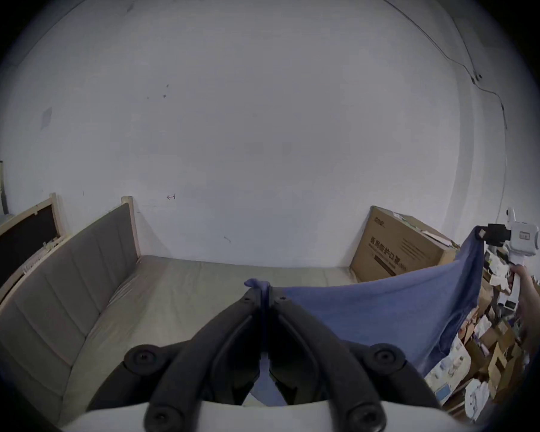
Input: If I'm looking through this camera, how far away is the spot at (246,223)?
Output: ~940 millimetres
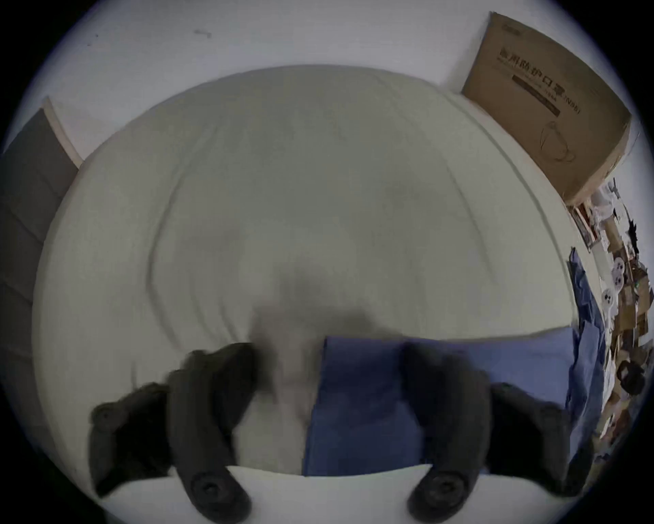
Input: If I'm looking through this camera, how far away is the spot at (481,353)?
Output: ~94 millimetres
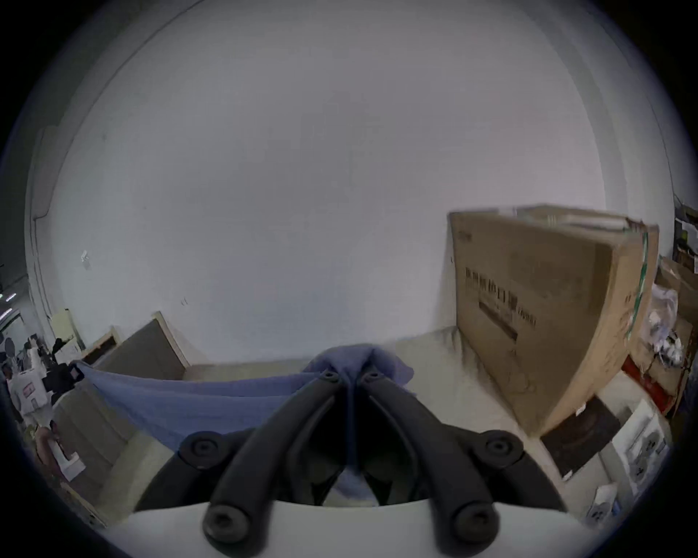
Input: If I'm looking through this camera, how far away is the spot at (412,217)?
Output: ~694 millimetres
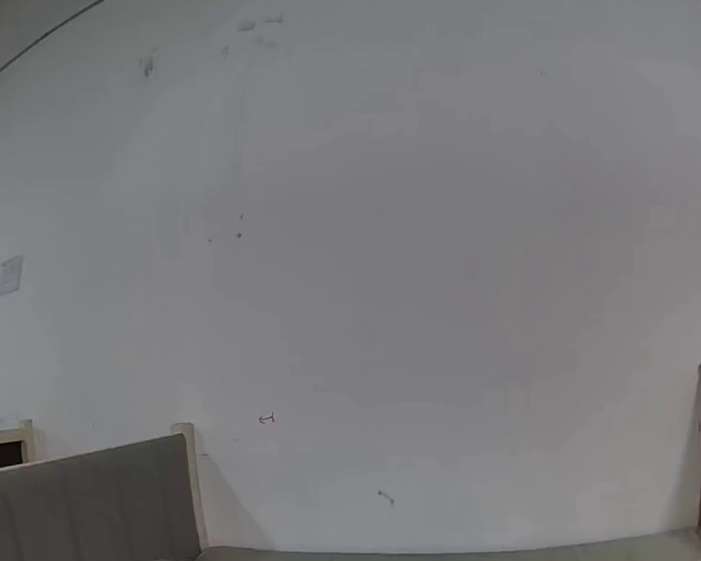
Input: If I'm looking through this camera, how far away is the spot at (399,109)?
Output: ~1235 millimetres
